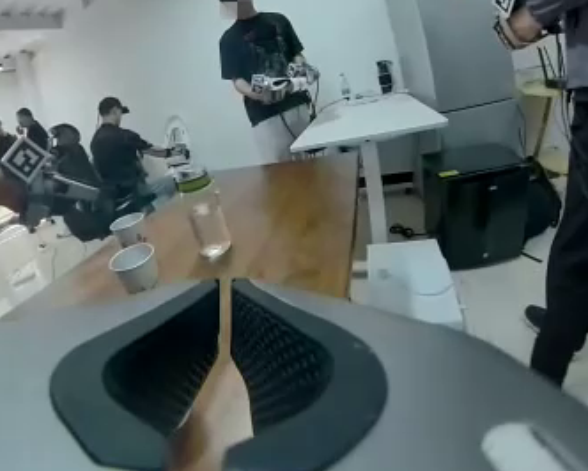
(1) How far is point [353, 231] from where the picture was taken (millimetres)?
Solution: 502 millimetres
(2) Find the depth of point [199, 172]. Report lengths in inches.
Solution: 17.2 inches
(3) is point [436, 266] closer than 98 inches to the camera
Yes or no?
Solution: yes
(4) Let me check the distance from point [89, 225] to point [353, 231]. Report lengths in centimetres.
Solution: 171.0 centimetres
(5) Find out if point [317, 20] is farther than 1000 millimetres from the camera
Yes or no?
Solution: yes
